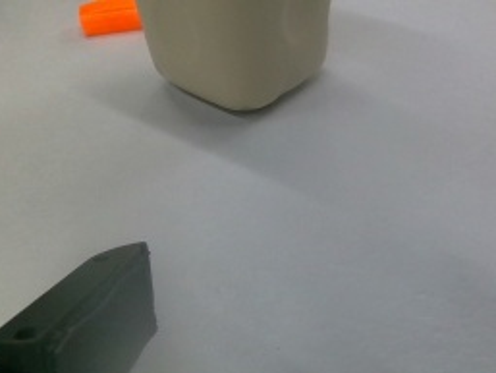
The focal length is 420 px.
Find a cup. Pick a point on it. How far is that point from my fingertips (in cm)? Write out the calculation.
Where the fingertips would meet: pixel (335, 255), depth ≈ 11.2 cm
Cup: pixel (236, 47), depth ≈ 19.1 cm
Forward = object depth − fingertip depth = 19.1 − 11.2 = 7.9 cm
Right of the fingertips ≈ -3.9 cm
Down from the fingertips ≈ -9.0 cm
Straight-line distance = √(forward² + right² + down²) = √(7.9² + (-3.9)² + (-9.0)²) = 12.6 cm
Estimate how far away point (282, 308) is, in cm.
14.9
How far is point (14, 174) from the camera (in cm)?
19.3
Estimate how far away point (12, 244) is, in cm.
16.6
